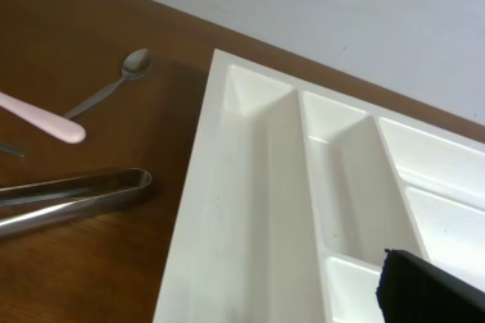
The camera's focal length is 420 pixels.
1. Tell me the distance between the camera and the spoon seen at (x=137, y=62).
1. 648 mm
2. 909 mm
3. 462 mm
3
